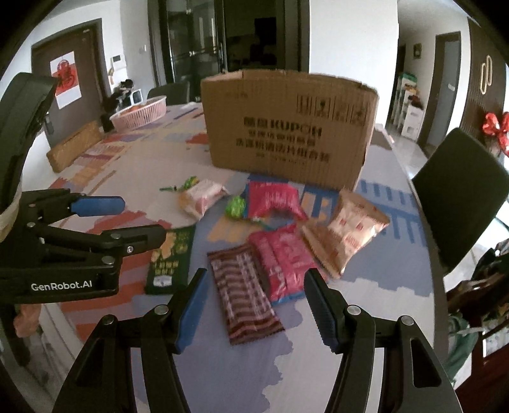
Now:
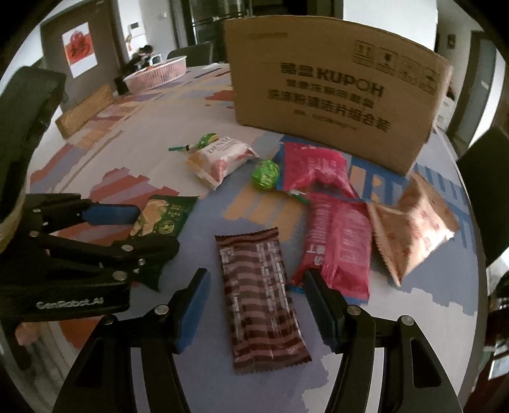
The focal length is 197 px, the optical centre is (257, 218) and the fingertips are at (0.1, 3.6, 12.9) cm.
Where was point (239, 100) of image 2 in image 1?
[213, 148]
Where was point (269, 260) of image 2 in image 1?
[246, 265]
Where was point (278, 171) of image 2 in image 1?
[244, 204]
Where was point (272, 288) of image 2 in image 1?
[250, 283]
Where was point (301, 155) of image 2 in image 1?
[260, 190]
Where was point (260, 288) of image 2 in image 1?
[242, 284]
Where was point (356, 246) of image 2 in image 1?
[299, 252]
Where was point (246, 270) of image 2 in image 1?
[231, 273]
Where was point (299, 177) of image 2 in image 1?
[259, 207]
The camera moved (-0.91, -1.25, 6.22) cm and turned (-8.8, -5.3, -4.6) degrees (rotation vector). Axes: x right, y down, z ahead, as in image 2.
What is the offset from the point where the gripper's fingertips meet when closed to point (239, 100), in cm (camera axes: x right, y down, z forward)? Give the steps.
Same point in image 1: (213, 148)
Lens distortion: too large to triangulate
Estimated depth ~ 21.4 cm
Right of the camera ~ -2.3 cm
Down from the camera ~ -14.8 cm
Offset = (right, down, depth) - fingertips = (-2.3, -14.8, 21.4) - (0.1, 3.6, 12.9) = (-2.4, -18.4, 8.5) cm
Is that point where the fingertips would close? no
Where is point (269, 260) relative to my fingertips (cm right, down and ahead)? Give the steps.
Same point in image 1: (246, 265)
Lens distortion: small
With the camera's turn undone = (246, 265) rotated by (8.8, 5.3, 4.6) degrees = (262, 234)
Shift in y = 234 - 260 = -26 px
Pixels from centre = 234 - 218 = 16 px
Depth = (focal length * move down - pixels from centre * move ahead) / shift = (197 * (-1.25) - 16 * 6.22) / (-26) = (-246.25 - 99.52) / (-26) = -345.77 / (-26) = 13.3 cm
Right of the camera = (x - centre x) * depth / focal length = (269 - 257) * 13.3 / 197 = 0.8 cm
Down from the camera = (y - centre y) * depth / focal length = (260 - 218) * 13.3 / 197 = 2.8 cm
Offset = (right, down, depth) - fingertips = (0.8, 2.8, 13.3) - (0.1, 3.6, 12.9) = (0.7, -0.8, 0.4) cm
Is that point where the fingertips would close? maybe
